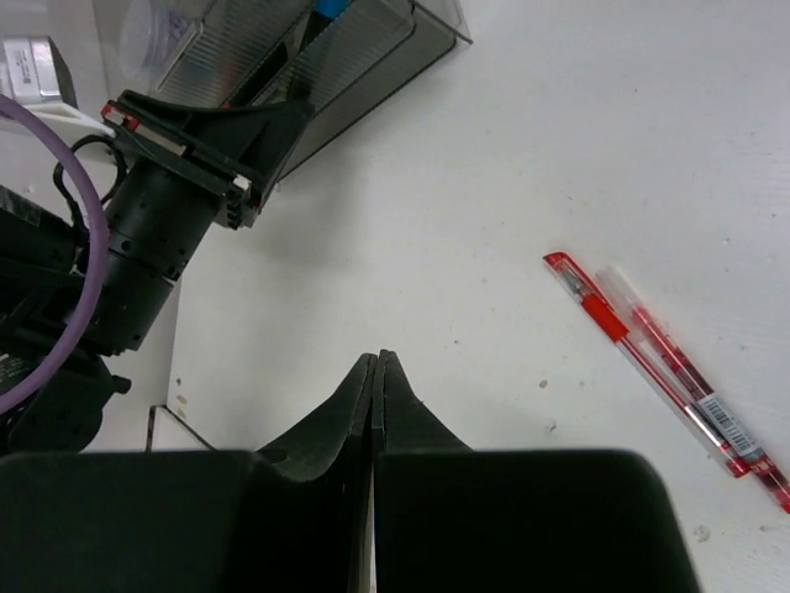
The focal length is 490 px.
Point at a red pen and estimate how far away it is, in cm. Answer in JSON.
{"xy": [583, 289], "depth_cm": 28.1}
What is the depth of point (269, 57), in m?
0.326
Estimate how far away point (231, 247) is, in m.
0.567
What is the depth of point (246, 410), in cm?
53.5
